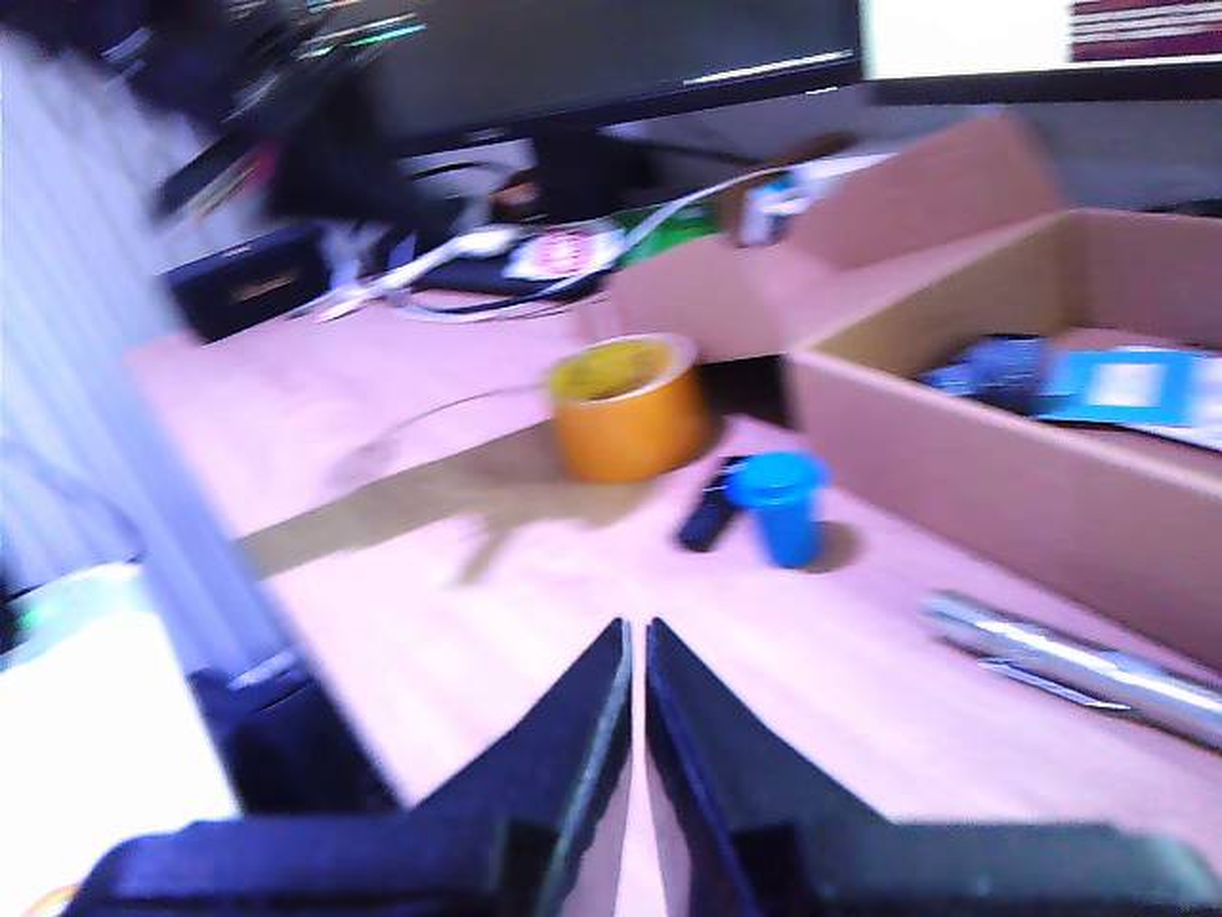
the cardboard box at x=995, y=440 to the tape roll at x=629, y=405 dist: 18.7 cm
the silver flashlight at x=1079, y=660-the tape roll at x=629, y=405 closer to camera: the silver flashlight
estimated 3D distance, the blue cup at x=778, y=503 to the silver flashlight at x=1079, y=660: 11.9 cm
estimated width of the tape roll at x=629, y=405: 8.4 cm
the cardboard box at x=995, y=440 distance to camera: 30.9 cm
